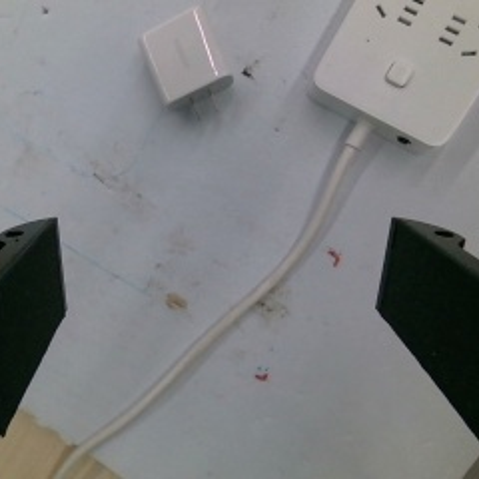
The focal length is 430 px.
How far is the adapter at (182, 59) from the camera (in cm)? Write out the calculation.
Real size: about 4.0 cm
Endpoints: (152, 73), (212, 46)
Size in pixels = sqrt((212 - 152)^2 + (73 - 46)^2) = 66 px
Depth = focal length * real size / size in pixels = 430 * 4.0 / 66 = 26.1 cm
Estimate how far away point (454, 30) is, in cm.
24.0
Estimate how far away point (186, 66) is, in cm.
26.7
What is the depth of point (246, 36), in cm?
28.7
